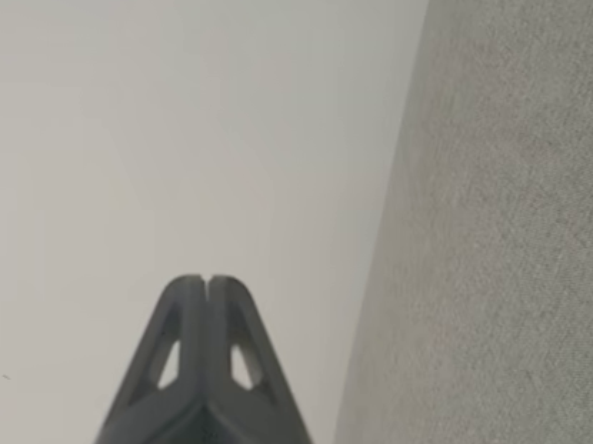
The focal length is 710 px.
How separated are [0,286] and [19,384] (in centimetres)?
10.8

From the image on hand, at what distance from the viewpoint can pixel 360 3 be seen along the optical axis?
0.534 meters

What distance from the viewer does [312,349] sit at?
66.7cm

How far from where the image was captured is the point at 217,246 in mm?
599

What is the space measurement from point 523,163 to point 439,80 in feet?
0.333

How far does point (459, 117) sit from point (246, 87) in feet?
0.829

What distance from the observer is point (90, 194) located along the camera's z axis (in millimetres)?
556

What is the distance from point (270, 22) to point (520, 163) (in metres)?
0.307

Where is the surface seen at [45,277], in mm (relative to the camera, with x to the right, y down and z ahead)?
(-213, 49, 583)

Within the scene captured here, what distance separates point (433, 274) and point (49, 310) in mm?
379

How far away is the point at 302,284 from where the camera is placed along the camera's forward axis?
2.084 ft

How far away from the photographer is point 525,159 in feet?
0.850

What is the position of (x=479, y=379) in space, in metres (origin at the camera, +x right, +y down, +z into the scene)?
(0.071, 0.062, 0.295)

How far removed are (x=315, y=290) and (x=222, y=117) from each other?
0.185 meters

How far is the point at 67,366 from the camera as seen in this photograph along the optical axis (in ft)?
2.071

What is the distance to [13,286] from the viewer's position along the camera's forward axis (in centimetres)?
58.1

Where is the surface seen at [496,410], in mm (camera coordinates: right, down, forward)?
(73, 70, 281)

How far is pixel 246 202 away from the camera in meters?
0.585
